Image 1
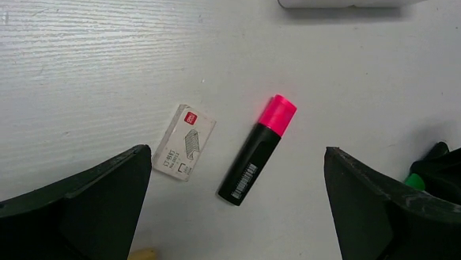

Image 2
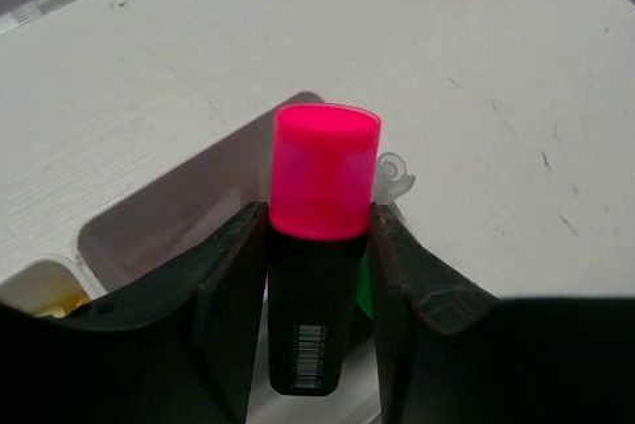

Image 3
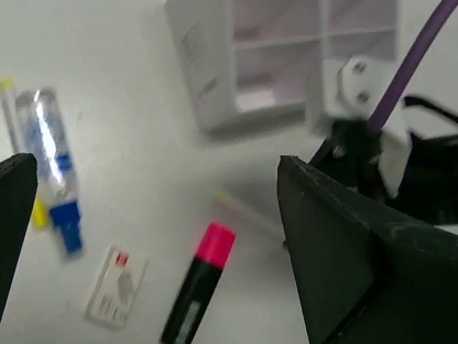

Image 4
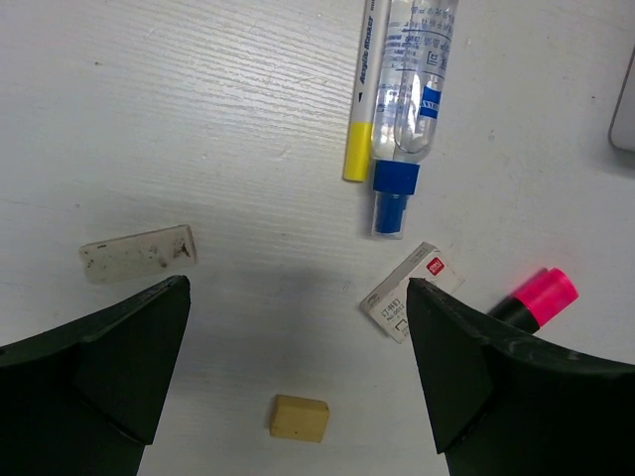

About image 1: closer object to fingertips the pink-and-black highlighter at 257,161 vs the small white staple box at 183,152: the small white staple box
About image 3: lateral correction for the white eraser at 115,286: left
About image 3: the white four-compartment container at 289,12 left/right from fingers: right by 11.5 centimetres
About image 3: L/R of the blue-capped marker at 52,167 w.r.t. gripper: left
